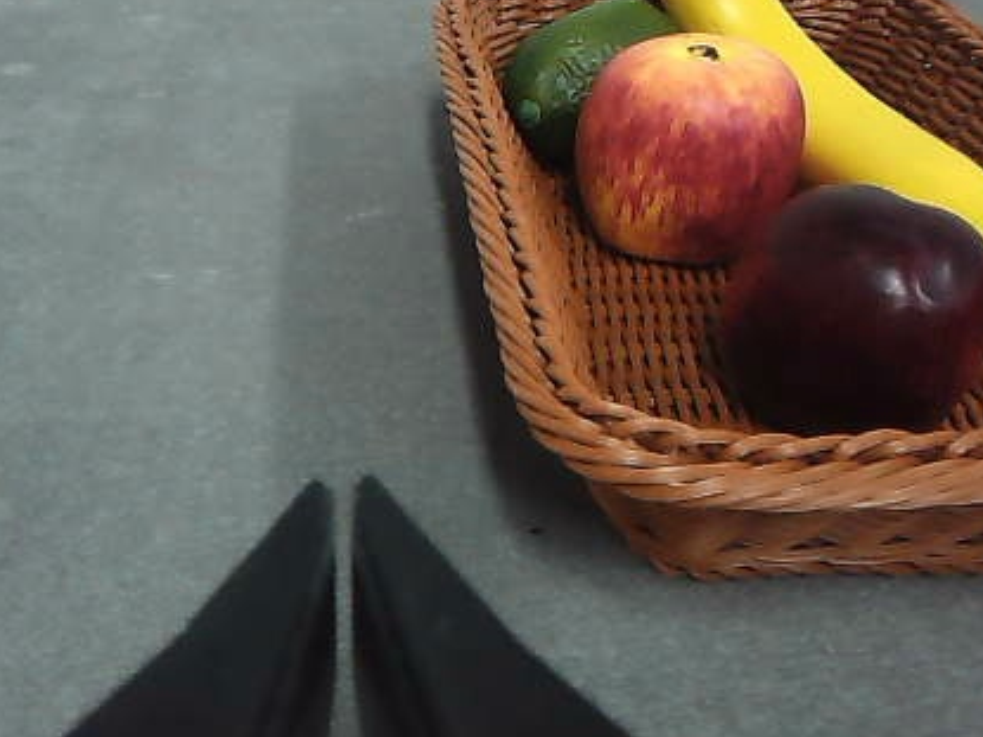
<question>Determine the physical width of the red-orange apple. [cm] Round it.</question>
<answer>7 cm</answer>
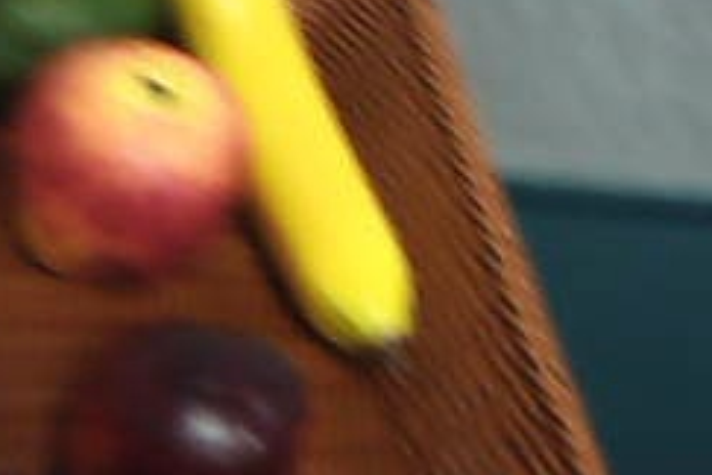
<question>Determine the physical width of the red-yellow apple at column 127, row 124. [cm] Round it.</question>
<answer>7 cm</answer>
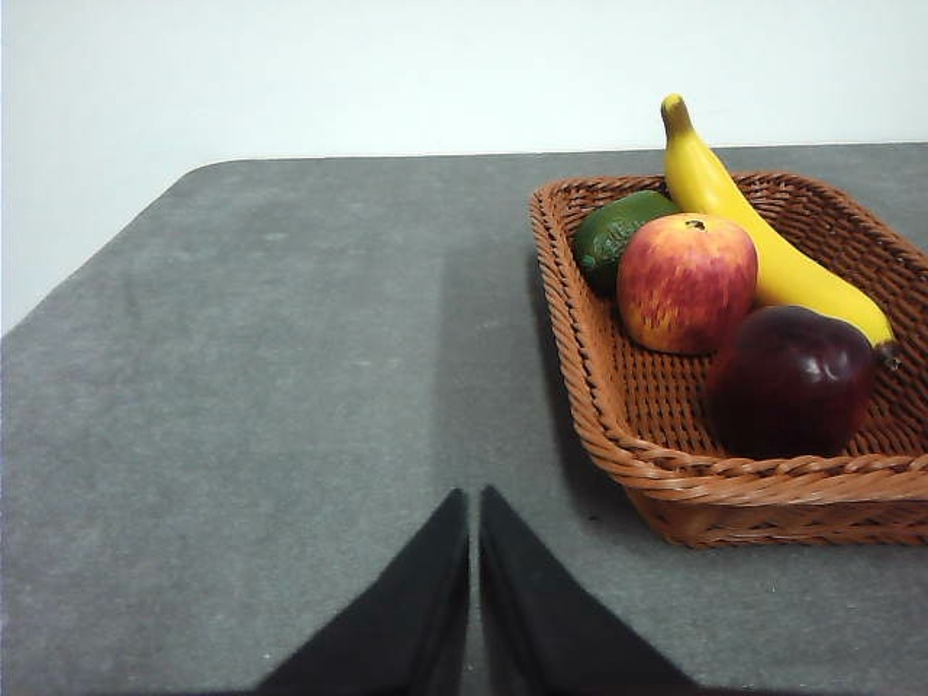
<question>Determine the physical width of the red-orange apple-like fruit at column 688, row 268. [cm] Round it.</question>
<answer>7 cm</answer>
